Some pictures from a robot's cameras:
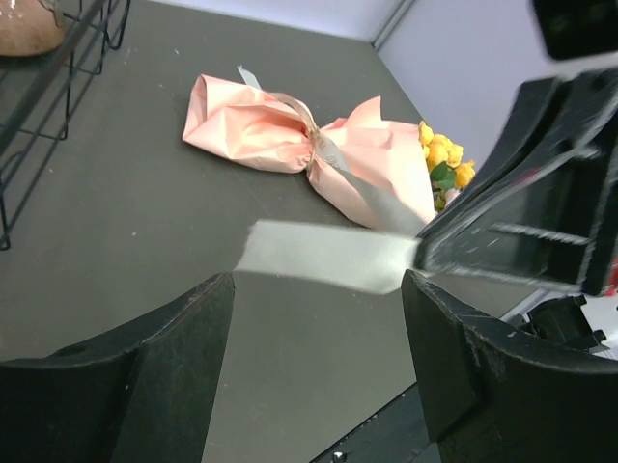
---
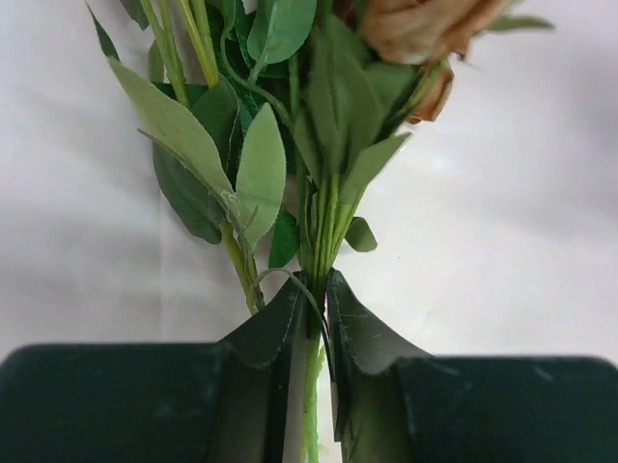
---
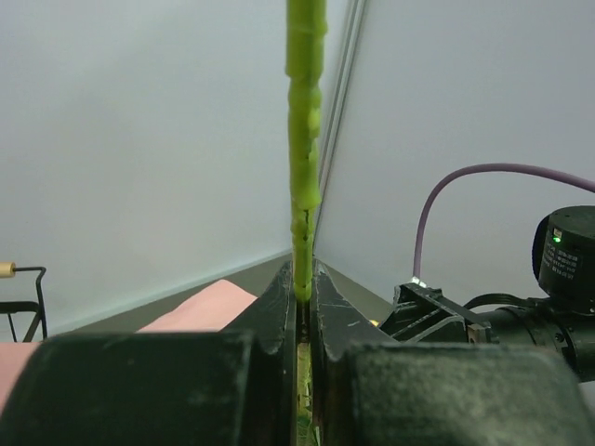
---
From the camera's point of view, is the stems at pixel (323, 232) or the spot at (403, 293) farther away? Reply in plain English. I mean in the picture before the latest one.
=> It would be the spot at (403, 293).
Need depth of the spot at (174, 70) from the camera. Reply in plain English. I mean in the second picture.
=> 13 cm.
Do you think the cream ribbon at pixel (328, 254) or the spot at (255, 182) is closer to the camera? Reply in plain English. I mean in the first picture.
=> The cream ribbon at pixel (328, 254) is the nearer one.
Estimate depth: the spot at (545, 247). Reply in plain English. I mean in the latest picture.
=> 25 cm, roughly.
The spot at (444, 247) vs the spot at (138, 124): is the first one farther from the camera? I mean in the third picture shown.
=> Yes.
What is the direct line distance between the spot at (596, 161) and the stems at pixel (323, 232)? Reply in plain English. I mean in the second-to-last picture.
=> About 17 cm.
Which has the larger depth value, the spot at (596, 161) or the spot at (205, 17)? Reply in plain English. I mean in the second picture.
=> I'd go with the spot at (596, 161).
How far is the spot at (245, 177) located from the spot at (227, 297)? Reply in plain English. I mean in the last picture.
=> About 26 cm.
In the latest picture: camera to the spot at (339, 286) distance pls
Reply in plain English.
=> Depth: 88 cm.
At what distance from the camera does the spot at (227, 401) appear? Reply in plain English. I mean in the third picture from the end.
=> About 36 cm.
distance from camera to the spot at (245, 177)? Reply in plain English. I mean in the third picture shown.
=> Looks like 80 cm.
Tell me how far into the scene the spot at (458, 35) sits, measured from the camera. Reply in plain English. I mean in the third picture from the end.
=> Depth: 86 cm.
